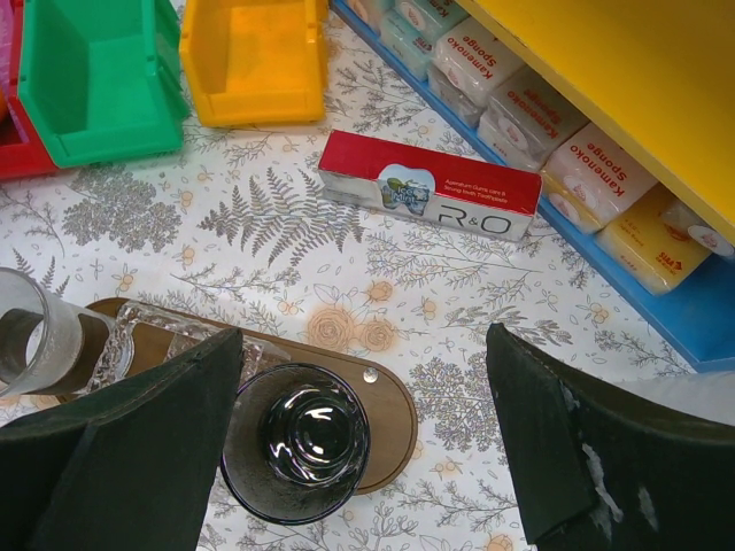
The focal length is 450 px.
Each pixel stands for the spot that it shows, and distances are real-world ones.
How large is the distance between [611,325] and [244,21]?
482 mm

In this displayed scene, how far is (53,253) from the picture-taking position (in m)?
0.428

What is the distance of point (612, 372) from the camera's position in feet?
1.209

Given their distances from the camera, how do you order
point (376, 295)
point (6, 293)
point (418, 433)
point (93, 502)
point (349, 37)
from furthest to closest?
point (349, 37) → point (376, 295) → point (418, 433) → point (6, 293) → point (93, 502)

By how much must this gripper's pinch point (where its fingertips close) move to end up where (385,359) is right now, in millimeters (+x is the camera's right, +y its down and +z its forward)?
(16, 48, 233)

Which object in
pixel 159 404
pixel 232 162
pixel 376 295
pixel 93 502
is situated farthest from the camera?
pixel 232 162

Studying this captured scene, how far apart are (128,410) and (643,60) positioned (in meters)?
0.339

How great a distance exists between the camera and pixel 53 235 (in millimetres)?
433

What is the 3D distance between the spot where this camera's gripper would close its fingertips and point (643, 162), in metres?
0.230

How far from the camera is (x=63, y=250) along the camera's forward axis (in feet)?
1.404

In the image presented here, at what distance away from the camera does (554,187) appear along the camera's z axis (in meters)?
0.378

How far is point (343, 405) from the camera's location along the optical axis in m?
0.277

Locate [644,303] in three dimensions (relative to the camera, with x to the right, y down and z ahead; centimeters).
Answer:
(22.9, 1.9, 37.0)

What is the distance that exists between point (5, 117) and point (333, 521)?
1.635ft

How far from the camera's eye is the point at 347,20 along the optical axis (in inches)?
18.81

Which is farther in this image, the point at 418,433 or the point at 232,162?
the point at 232,162

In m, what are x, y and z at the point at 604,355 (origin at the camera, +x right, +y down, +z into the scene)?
(0.197, 0.062, 0.373)

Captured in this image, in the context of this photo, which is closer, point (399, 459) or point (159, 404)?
point (159, 404)

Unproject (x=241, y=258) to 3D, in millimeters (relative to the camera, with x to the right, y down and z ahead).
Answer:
(-116, -20, 415)

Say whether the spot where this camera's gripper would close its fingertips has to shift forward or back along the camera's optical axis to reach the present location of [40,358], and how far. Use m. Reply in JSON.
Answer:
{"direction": "forward", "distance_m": 0.115}

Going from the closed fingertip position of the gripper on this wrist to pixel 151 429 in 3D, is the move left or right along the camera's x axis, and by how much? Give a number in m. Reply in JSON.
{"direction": "left", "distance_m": 0.041}

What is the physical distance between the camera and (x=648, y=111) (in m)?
0.273

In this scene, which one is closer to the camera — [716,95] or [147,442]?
[147,442]

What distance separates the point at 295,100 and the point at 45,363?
29.0 cm

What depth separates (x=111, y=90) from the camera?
1.553 ft

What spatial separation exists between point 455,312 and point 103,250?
33.3 centimetres
